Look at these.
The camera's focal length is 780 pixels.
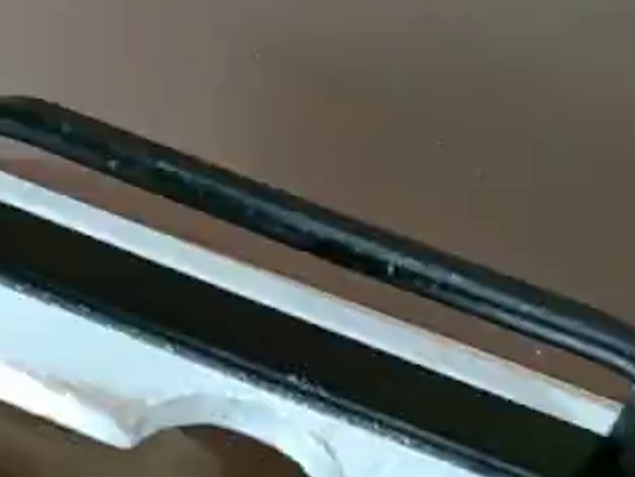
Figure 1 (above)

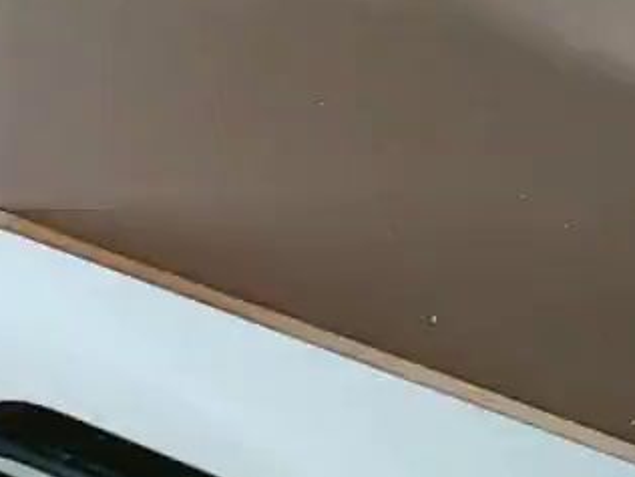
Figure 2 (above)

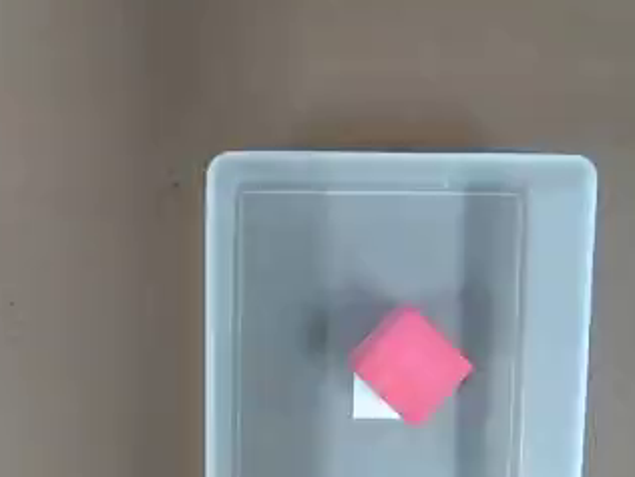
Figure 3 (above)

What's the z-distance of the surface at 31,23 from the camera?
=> 0.580 m.
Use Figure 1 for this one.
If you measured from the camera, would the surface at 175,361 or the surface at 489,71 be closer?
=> The surface at 175,361.
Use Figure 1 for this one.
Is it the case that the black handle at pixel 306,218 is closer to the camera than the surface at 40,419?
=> Yes.
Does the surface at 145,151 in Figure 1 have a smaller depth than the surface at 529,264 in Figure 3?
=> Yes.
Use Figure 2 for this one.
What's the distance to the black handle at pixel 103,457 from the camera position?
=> 0.156 m.
